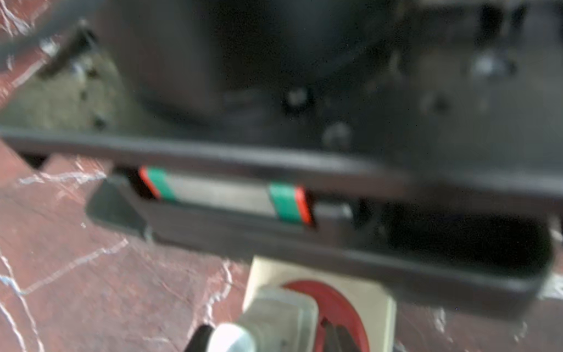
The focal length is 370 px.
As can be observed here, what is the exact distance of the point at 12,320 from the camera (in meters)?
0.166

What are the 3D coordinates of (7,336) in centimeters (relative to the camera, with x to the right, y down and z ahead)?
(-11.9, 6.4, 16.4)

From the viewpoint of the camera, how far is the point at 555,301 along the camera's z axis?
5.50 inches

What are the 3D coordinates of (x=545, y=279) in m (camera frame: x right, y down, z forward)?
(0.033, 0.012, 0.048)

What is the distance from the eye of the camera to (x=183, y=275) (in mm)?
160

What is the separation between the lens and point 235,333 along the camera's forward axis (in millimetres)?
84

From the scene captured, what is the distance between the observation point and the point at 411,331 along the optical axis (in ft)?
0.471

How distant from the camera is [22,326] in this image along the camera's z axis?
165 mm

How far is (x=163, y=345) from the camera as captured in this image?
15.4cm

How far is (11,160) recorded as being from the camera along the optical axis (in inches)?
7.48

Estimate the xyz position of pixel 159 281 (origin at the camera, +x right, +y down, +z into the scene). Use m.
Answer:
(-0.052, 0.041, 0.161)

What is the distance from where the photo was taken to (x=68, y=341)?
6.30 inches
